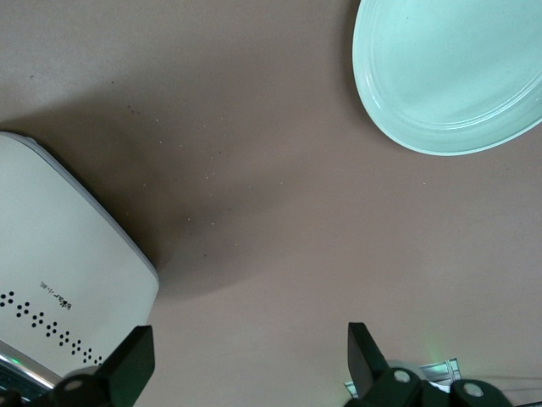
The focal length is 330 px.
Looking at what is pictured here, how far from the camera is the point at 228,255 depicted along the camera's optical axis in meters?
0.41

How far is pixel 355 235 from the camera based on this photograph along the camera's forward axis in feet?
1.27

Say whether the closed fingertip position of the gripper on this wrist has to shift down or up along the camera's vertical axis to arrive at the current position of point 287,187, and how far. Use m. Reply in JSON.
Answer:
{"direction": "up", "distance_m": 0.083}

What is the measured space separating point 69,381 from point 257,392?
1.901 feet

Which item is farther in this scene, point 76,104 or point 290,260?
point 290,260

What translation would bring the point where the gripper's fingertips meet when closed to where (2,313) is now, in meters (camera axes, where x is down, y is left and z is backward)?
(0.011, 0.176, -0.060)

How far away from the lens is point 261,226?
0.38m

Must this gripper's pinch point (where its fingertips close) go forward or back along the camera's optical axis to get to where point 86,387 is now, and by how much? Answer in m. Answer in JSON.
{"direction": "back", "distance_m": 0.063}

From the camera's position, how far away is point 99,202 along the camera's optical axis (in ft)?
1.18

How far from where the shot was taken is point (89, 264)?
0.30 metres

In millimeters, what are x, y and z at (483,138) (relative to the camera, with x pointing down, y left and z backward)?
(-62, -191, -297)

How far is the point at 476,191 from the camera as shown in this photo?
353 millimetres

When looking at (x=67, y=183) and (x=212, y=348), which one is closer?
(x=67, y=183)

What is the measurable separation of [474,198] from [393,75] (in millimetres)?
178

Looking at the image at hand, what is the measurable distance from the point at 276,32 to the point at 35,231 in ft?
0.84

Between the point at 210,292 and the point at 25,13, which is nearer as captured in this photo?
the point at 25,13

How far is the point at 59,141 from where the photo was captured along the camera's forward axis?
1.043ft

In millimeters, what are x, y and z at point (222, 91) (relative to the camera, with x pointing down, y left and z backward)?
(-102, 46, -292)

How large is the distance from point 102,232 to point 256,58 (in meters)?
0.23

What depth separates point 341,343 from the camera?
516mm

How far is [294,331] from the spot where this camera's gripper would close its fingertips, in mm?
360

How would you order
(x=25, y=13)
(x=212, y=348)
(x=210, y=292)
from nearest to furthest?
(x=25, y=13) → (x=210, y=292) → (x=212, y=348)

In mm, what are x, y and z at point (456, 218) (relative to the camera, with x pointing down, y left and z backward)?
(13, -209, -374)

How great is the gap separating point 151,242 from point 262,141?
18.7 centimetres

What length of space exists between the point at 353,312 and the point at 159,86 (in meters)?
0.38

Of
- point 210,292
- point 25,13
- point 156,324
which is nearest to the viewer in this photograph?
point 25,13

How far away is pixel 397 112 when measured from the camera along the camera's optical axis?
29.0 centimetres
